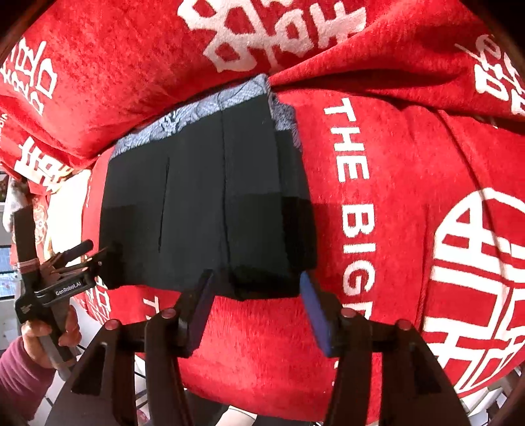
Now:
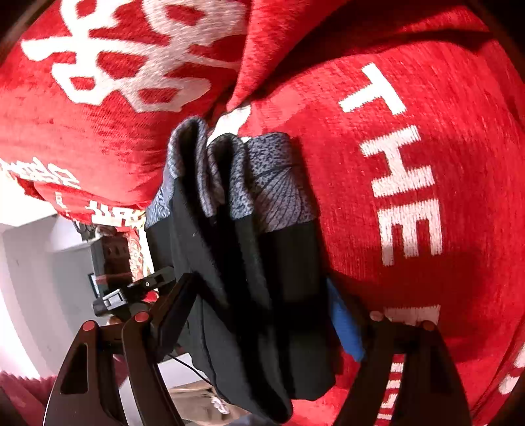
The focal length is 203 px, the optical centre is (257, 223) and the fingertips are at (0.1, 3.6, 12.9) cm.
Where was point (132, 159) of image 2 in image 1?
[140, 89]
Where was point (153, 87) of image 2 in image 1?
[233, 47]
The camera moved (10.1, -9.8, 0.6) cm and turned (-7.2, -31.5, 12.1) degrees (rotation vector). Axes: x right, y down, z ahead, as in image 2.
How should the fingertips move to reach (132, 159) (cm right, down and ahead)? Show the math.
In image 1: (140, 89)
Lens distortion: too large to triangulate
Depth ~ 23.7 cm
Right of the camera ~ -17.8 cm
Down from the camera ~ -9.0 cm
Offset = (right, down, depth) - fingertips = (-17.8, -9.0, 23.7) - (0.1, 3.6, 12.9) = (-17.9, -12.6, 10.8) cm
Is that point where the fingertips would close? no
